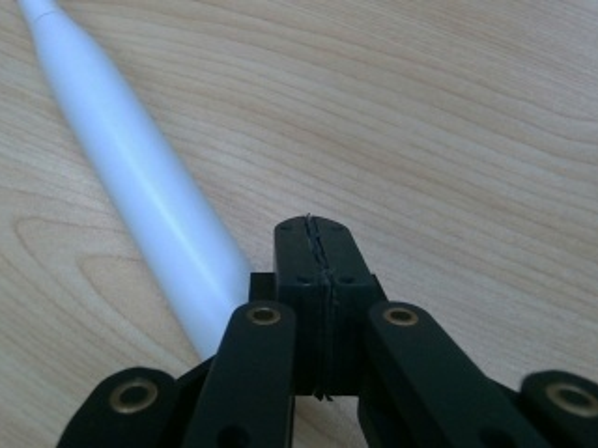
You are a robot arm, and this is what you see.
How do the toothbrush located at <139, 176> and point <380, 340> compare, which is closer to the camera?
point <380, 340>
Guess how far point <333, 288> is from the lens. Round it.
roughly 8 centimetres
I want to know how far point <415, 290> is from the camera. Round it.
roughly 13 centimetres
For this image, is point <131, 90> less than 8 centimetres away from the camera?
nope
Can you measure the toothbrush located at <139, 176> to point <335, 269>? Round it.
roughly 8 centimetres
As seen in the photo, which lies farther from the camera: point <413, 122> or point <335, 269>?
point <413, 122>
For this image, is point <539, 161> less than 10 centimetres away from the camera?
nope
